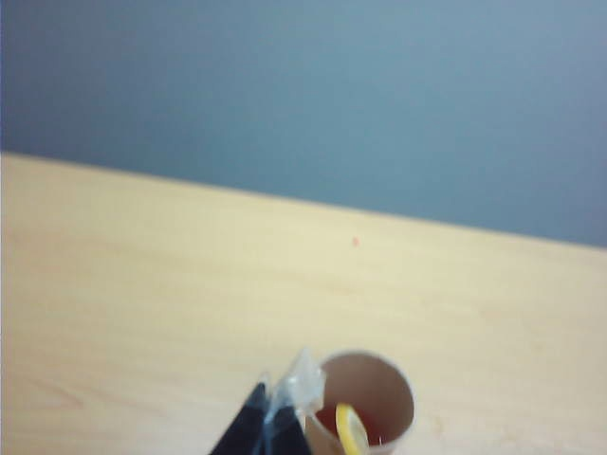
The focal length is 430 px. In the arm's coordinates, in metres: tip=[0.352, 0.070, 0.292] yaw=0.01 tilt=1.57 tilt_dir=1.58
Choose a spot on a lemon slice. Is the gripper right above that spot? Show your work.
Lemon slice: pixel (351, 431)
Where the gripper would land: below the picture
Error right in the picture ≈ 0.043 m
Error up in the picture ≈ 0.093 m
Picture right, in the arm's axes = (cos(yaw), sin(yaw)) = (cos(0.01), sin(0.01)) = (1.000, 0.010)
Picture up, in the arm's axes = (-sin(yaw), cos(yaw)) = (-0.010, 1.000)
Move = error right × picture right + error up × picture up = 0.043 × (1.000, 0.010) + 0.093 × (-0.010, 1.000) = (0.042, 0.093) m
New position = tip + move = (0.352, 0.070) + (0.042, 0.093) = (0.394, 0.163) m
Length of the move = √(0.042² + 0.093²) = 0.102 m
Lined up (within 0.02 m)? 0.102 ≥ 0.02, so no
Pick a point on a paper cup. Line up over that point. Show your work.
Paper cup: pixel (379, 389)
Where the gripper would land: below the picture
Error right in the picture ≈ 0.075 m
Error up in the picture ≈ 0.156 m
Picture right, in the arm's axes = (cos(yaw), sin(yaw)) = (cos(0.01), sin(0.01)) = (1.000, 0.010)
Picture up, in the arm's axes = (-sin(yaw), cos(yaw)) = (-0.010, 1.000)
Move = error right × picture right + error up × picture up = 0.075 × (1.000, 0.010) + 0.156 × (-0.010, 1.000) = (0.073, 0.157) m
New position = tip + move = (0.352, 0.070) + (0.073, 0.157) = (0.425, 0.227) m
Length of the move = √(0.073² + 0.157²) = 0.173 m
Lined up before moving (within 0.02 m)? 0.173 ≥ 0.02, so no
